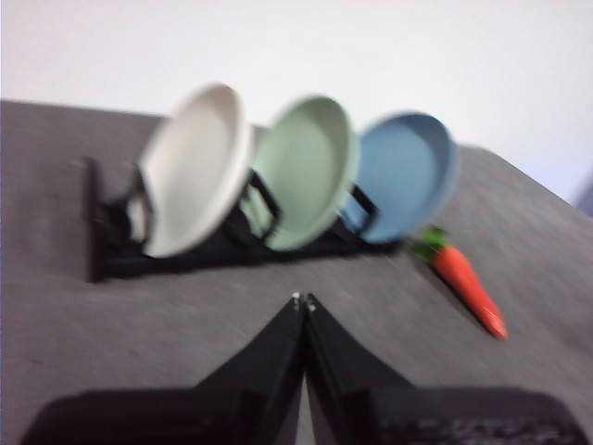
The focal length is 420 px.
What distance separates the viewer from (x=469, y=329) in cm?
51.9

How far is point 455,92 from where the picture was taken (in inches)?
40.35

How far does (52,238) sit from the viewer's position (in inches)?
17.67

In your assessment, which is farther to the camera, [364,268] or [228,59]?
[228,59]

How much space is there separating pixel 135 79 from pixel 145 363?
526 millimetres

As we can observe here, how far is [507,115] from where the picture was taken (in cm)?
115.2

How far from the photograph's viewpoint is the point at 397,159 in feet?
2.00

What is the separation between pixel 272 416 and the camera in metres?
0.08

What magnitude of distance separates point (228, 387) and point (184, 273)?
1.313ft

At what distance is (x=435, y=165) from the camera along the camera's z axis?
1.839 ft

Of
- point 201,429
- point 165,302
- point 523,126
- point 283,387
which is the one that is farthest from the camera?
point 523,126

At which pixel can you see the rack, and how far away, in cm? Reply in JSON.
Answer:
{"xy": [185, 260], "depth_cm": 45.5}

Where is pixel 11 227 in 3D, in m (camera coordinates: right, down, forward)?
(-0.307, 0.005, 0.445)

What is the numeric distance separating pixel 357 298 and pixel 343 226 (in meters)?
0.12

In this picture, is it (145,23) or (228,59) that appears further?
(228,59)

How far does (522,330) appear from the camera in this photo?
546 mm

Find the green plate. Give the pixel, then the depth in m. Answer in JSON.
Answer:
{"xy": [306, 171], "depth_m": 0.523}

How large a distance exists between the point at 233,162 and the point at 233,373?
316mm

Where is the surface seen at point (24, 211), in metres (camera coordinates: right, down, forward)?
(-0.310, -0.013, 0.470)
